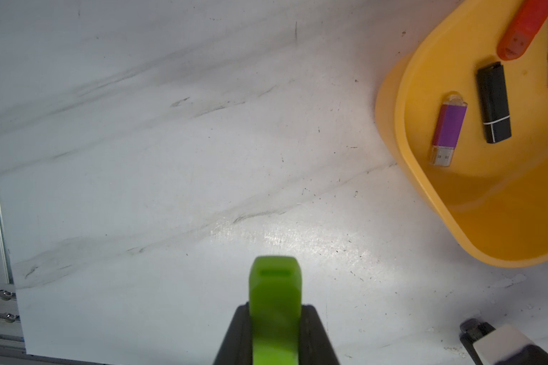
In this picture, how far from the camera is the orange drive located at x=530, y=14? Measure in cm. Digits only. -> 17.0
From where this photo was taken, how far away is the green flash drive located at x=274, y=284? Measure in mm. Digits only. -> 81
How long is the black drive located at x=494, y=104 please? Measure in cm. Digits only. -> 5.7
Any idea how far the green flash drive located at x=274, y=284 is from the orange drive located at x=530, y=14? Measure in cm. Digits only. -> 24.9
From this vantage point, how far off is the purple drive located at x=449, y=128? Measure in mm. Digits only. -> 190
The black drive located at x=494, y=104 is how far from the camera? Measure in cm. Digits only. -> 18.5
